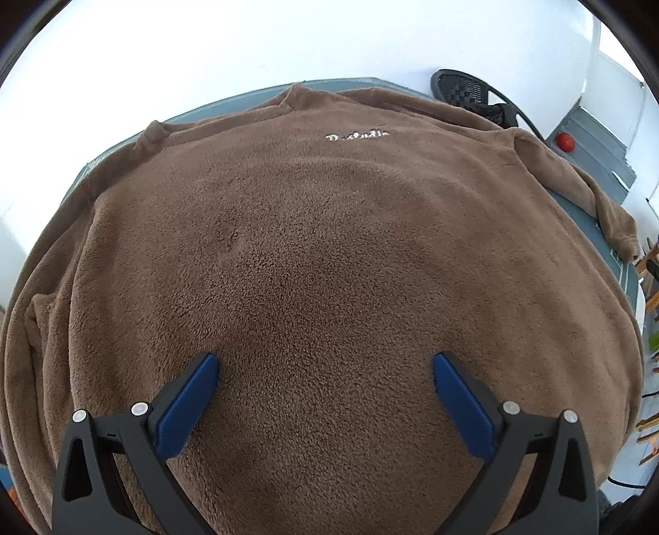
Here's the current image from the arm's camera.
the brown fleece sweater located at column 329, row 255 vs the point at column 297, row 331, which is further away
The brown fleece sweater located at column 329, row 255.

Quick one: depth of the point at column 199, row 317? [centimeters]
11.5 cm.

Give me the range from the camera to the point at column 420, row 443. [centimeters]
8.2 cm.

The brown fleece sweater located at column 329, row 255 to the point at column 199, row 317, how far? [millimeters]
75 mm.

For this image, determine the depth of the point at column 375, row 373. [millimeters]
100 mm.

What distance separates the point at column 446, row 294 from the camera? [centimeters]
12.0 cm.

